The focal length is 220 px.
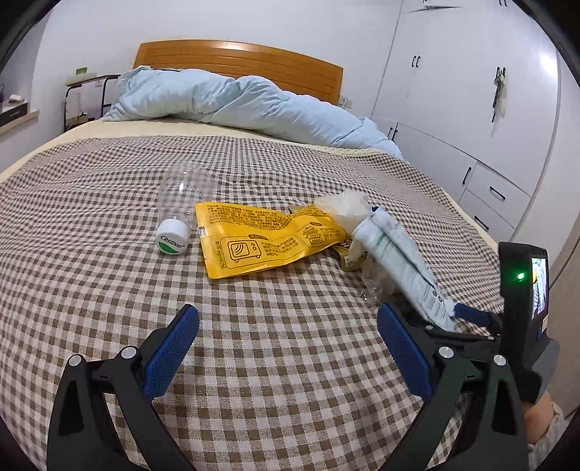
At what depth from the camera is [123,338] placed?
10.7 cm

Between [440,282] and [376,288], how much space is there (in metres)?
0.16

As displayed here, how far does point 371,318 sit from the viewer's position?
0.18m

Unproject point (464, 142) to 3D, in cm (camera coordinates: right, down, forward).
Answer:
(109.9, -62.0, 94.2)

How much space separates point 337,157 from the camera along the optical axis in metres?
0.70

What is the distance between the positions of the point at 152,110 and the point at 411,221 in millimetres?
1069

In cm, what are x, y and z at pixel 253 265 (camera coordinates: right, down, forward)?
(-2.7, 1.8, 18.2)

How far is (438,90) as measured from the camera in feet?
3.39

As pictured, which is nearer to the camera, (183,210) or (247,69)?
(183,210)

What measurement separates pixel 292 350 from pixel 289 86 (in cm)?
191.6

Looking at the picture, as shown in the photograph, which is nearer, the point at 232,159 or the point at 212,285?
the point at 212,285

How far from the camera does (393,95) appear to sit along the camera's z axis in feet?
4.94

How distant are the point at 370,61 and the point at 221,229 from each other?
229.7 cm

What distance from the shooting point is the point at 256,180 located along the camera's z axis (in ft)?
1.22

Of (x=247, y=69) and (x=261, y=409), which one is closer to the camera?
(x=261, y=409)

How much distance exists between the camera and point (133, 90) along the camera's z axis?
72.0 centimetres

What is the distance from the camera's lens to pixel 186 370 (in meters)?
0.11

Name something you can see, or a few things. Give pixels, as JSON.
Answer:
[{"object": "clear plastic bottle", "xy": [179, 202]}]
